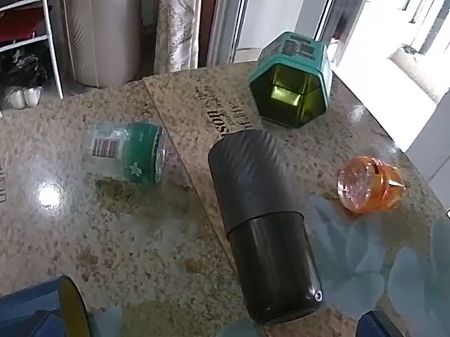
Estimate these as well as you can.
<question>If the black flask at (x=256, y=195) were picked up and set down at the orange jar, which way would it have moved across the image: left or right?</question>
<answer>right</answer>
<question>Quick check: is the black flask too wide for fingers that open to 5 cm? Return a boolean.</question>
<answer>true</answer>
